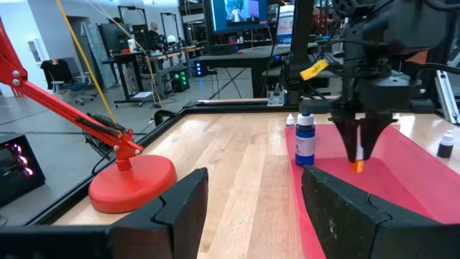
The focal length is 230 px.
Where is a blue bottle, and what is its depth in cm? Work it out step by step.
Location: (305, 139)
Opposite edges: (296, 139), (314, 139)
Span in pixels = 314 - 296 = 18 px
Actual span ≈ 3.1 cm
Depth = focal length · actual span / span in pixels = 230 · 3.1 / 18 = 39.6 cm
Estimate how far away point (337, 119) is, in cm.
34.9
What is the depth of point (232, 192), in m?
0.382
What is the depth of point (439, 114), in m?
0.602
